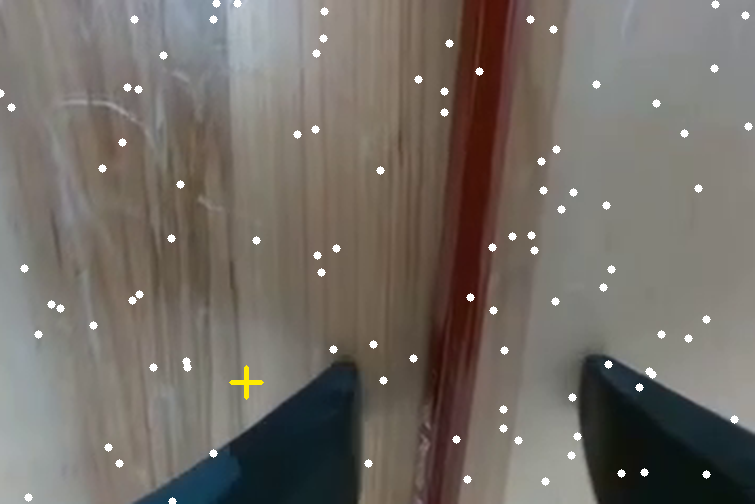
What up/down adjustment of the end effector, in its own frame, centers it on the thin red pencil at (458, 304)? 1.7 cm up.
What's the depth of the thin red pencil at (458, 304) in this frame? 9.8 cm.
